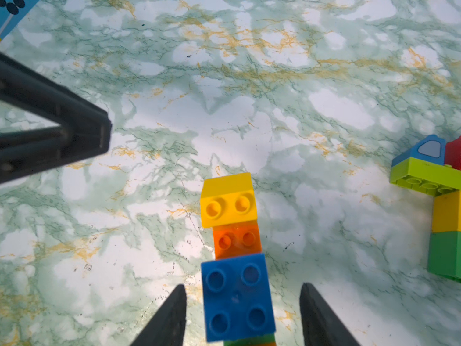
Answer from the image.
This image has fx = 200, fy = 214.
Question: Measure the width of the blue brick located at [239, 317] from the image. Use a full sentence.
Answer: The blue brick located at [239, 317] has a width of 3.1 centimetres.

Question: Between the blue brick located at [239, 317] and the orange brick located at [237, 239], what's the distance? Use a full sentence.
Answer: The orange brick located at [237, 239] lies at a distance from the blue brick located at [239, 317] of about 3.7 centimetres.

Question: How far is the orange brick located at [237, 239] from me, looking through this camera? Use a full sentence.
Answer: The z-distance from the camera to the orange brick located at [237, 239] is 11.9 centimetres.

